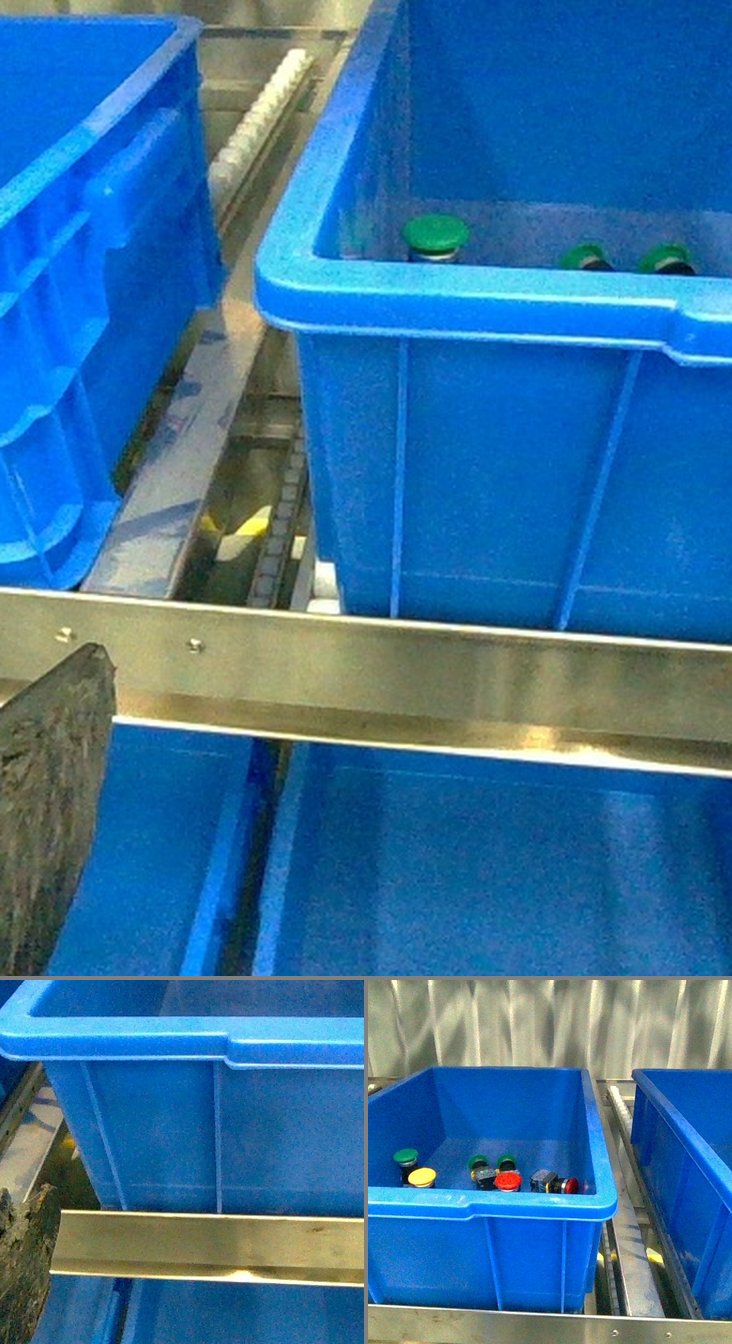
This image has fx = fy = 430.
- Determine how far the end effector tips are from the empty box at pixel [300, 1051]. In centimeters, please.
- 9.6 cm
